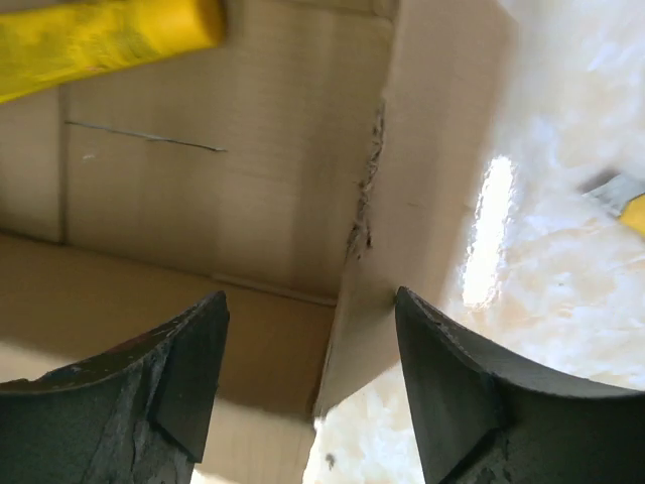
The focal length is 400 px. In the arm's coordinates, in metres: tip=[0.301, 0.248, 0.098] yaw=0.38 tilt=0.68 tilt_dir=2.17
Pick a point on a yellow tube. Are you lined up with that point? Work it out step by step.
Yellow tube: at (52, 45)
Where the gripper would land if it went straight down: (338, 250)
Gap right in the picture ≈ -0.144 m
Gap up in the picture ≈ 0.107 m
Picture right, in the arm's axes = (cos(yaw), sin(yaw)) = (cos(0.38), sin(0.38)) = (0.929, 0.371)
Picture up, in the arm's axes = (-sin(yaw), cos(yaw)) = (-0.371, 0.929)
Move = gap right × picture right + gap up × picture up = -0.144 × (0.929, 0.371) + 0.107 × (-0.371, 0.929) = (-0.173, 0.046) m
New position = tip + move = (0.301, 0.248) + (-0.173, 0.046) = (0.128, 0.294) m
Length of the move = √((-0.173)² + 0.046²) = 0.179 m
Lined up (within 0.02 m)? 0.179 ≥ 0.02, so no
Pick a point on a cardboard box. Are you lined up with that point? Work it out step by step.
Cardboard box: at (326, 209)
Where the gripper would land if it went straight down: (338, 250)
Gap right in the picture ≈ -0.007 m
Gap up in the picture ≈ 0.024 m
Picture right, in the arm's axes = (cos(yaw), sin(yaw)) = (cos(0.38), sin(0.38)) = (0.929, 0.371)
Picture up, in the arm's axes = (-sin(yaw), cos(yaw)) = (-0.371, 0.929)
Move = gap right × picture right + gap up × picture up = -0.007 × (0.929, 0.371) + 0.024 × (-0.371, 0.929) = (-0.015, 0.020) m
New position = tip + move = (0.301, 0.248) + (-0.015, 0.020) = (0.286, 0.268) m
Length of the move = √((-0.015)² + 0.020²) = 0.025 m
Lined up (within 0.02 m)? 0.025 ≥ 0.02, so no
